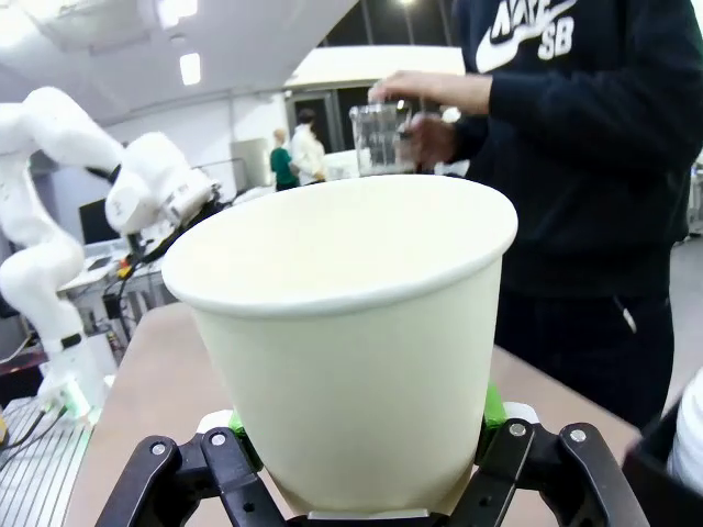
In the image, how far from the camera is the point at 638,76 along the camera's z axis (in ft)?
1.037

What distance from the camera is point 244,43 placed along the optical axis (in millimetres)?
3770

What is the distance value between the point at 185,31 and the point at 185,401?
12.097 feet

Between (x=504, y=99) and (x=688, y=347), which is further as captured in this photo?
(x=688, y=347)

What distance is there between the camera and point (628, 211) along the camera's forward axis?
0.407m

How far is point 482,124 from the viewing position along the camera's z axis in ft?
1.951

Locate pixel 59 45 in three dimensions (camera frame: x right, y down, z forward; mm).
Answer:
(-2384, -1851, 2242)

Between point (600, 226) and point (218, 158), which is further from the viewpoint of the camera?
point (218, 158)

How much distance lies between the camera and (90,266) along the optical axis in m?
2.440

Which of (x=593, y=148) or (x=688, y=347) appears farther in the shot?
(x=688, y=347)

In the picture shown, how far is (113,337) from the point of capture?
2.228 metres

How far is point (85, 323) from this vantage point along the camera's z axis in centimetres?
213.8

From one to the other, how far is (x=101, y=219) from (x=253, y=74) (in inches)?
134.90

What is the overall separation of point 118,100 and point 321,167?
3.096m

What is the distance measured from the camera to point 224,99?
5.942 meters

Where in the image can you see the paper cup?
[346,318]

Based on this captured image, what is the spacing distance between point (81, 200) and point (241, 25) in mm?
4069

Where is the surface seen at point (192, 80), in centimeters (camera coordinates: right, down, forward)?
(-216.3, -260.2, 472.3)
